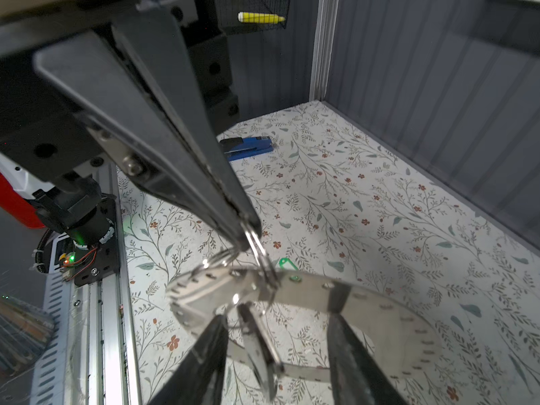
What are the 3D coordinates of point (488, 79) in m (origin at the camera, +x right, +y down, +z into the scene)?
(0.438, -0.230, 0.431)

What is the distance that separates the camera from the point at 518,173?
1.447 ft

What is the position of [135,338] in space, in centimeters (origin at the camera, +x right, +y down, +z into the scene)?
(-20.9, 19.8, 36.7)

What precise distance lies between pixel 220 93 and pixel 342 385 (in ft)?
0.460

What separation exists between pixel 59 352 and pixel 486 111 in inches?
34.09

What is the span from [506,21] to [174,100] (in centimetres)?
61.1

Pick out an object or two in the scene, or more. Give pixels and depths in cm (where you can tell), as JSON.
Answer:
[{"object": "green tag", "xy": [287, 262]}, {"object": "keyring", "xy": [370, 304]}, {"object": "dark tag", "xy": [258, 343]}, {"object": "blue stapler", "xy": [247, 146], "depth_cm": 63.2}]

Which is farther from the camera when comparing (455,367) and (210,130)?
(455,367)

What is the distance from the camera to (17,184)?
0.345 metres

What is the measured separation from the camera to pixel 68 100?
0.260 ft

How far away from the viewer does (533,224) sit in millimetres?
448

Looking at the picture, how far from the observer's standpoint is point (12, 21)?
0.075 metres

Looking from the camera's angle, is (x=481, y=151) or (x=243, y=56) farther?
(x=243, y=56)

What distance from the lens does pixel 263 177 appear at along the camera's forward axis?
1.946 feet

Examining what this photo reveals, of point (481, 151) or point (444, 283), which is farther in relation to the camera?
point (481, 151)

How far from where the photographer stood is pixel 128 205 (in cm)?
54.6

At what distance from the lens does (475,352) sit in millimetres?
333
